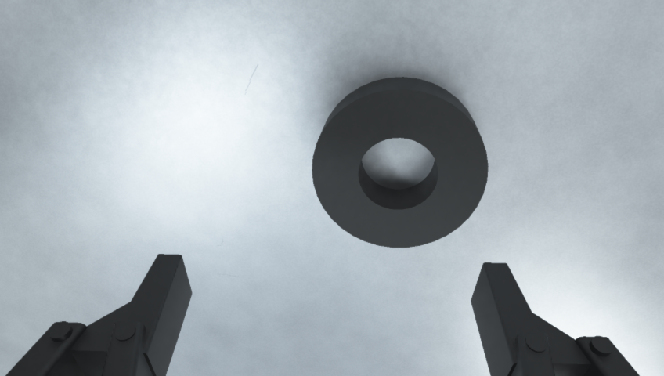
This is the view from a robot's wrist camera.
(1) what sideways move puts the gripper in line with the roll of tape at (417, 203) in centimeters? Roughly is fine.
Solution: Right by 3 cm
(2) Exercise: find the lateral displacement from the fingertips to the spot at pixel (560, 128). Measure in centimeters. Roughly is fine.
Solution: Right by 9 cm
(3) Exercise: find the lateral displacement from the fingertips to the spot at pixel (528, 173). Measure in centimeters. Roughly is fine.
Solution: Right by 8 cm
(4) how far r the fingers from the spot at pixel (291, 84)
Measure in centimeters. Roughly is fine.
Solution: 9 cm
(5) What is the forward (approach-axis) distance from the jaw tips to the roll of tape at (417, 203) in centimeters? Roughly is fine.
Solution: 6 cm
